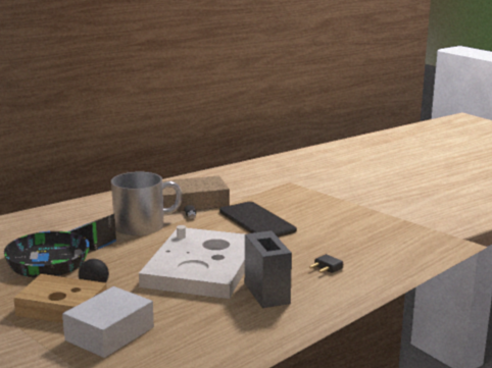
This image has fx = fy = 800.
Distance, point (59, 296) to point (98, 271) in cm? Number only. 6.7
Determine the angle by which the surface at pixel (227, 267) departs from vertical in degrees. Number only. 90
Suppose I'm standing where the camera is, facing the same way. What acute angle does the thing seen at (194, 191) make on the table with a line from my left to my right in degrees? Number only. 16
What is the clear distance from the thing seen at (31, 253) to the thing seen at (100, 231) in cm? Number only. 0.5
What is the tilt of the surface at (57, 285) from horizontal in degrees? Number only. 0
